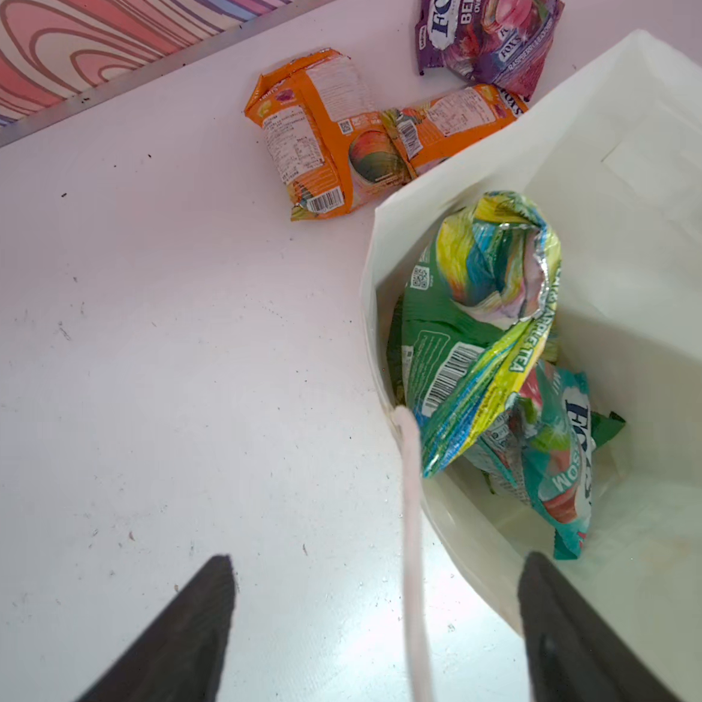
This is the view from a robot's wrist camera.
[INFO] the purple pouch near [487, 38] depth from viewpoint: 40.0 cm
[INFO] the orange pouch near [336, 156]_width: 11.1 cm
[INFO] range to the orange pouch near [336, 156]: 38.2 cm
